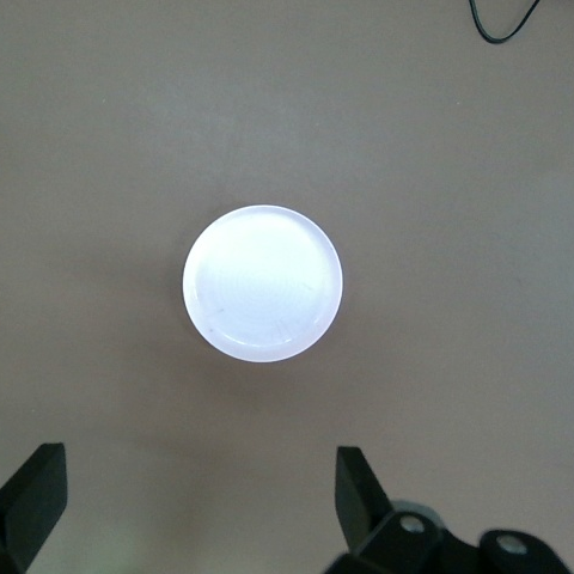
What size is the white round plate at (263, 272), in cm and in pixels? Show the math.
Physical span ≈ 18.4 cm
Edges: (183, 284), (341, 284)
Apparent span = 341 − 183 = 158 px
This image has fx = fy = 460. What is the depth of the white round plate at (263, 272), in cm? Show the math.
Distance from the camera = focal length × physical span / apparent span = 460 × 18.4 / 158 = 53.6 cm
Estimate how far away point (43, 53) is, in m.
0.506
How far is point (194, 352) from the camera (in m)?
0.570
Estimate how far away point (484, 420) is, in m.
0.583
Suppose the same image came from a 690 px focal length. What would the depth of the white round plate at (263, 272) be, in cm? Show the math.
Distance from the camera = focal length × physical span / apparent span = 690 × 18.4 / 158 = 80.4 cm
